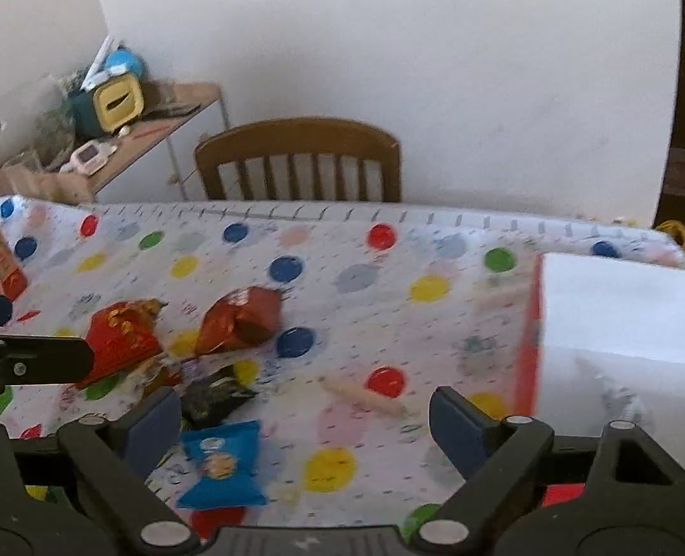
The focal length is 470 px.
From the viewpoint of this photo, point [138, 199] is 96.6 cm away.
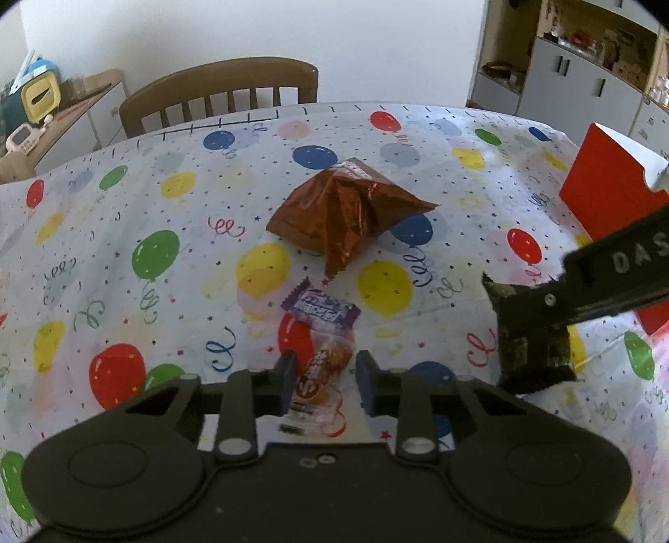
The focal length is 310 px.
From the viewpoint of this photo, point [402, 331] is 18.2 cm away.
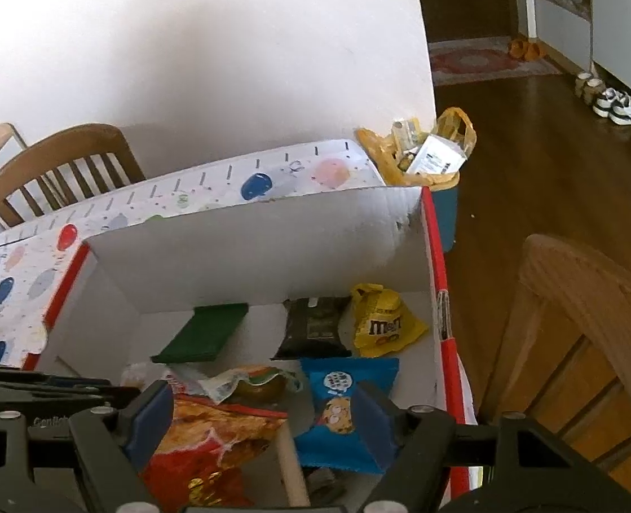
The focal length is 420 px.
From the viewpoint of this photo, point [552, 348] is 90.3 cm away.
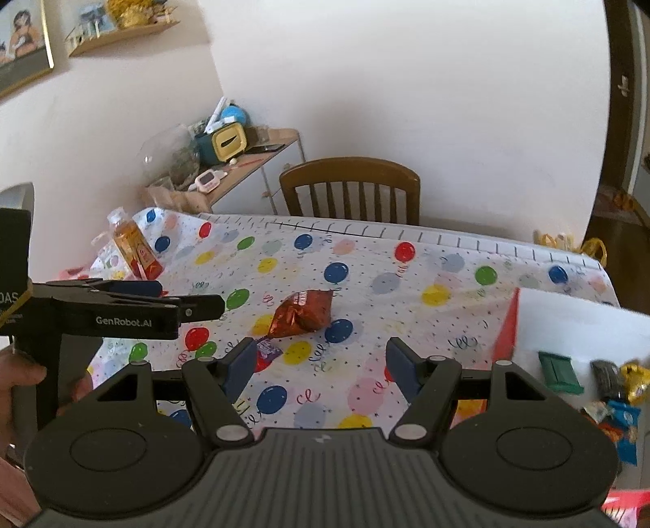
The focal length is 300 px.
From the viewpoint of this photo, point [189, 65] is 98.2 cm away.
